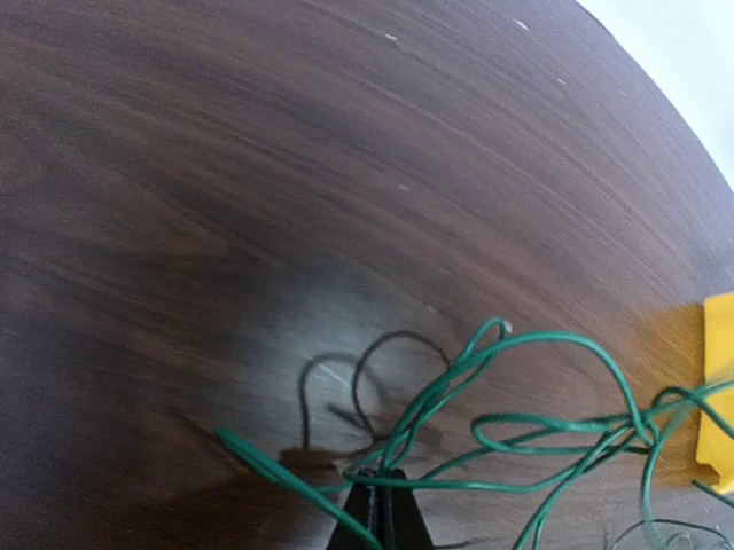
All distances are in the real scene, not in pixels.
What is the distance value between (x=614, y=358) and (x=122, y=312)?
229mm

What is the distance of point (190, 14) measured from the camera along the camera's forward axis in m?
0.127

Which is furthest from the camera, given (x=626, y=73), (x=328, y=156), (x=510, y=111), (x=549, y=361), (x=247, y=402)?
(x=626, y=73)

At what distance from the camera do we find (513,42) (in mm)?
221

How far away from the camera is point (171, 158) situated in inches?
4.48

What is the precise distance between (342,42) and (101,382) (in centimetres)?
16.8

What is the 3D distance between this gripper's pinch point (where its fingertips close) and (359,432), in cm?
2.9

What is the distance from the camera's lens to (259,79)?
0.134 metres

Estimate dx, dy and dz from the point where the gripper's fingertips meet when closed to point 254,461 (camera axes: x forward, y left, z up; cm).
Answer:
(1.0, 3.7, 0.1)

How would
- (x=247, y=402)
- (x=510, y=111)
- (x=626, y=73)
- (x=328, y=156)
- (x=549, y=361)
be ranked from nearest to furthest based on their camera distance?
(x=247, y=402) → (x=328, y=156) → (x=549, y=361) → (x=510, y=111) → (x=626, y=73)

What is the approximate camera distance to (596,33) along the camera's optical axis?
31.5cm

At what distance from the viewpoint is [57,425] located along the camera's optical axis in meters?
0.082

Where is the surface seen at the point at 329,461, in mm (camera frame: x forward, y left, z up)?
(114, 15, -56)

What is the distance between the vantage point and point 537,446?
0.493 ft

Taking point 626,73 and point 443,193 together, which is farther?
point 626,73

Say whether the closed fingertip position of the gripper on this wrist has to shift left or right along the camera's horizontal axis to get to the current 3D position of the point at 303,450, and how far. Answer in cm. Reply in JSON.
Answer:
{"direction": "left", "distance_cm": 2.4}

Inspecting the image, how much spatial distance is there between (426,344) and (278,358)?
2.10 inches

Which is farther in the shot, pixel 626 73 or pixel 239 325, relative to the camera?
pixel 626 73

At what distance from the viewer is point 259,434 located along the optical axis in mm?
108

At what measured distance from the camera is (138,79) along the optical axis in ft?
0.371

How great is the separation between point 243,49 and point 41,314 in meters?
0.126

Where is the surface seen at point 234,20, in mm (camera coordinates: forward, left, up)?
(135, 63, 118)

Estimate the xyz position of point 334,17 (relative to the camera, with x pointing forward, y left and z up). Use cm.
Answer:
(15.8, 2.1, 13.2)

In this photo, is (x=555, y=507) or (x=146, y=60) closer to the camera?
(x=146, y=60)

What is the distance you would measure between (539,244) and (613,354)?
0.260 ft

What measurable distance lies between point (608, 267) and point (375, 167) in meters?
0.152

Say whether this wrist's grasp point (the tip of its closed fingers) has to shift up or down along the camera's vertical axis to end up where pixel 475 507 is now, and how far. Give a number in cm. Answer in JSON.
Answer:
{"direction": "down", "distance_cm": 3.3}
